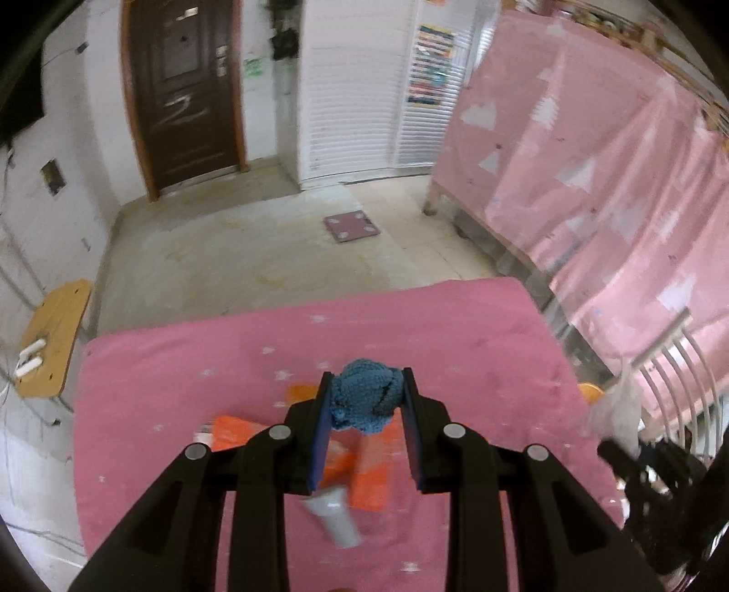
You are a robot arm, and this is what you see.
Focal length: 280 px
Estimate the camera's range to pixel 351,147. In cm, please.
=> 172
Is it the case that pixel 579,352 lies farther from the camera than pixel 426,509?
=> Yes.
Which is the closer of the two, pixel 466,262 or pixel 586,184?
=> pixel 586,184
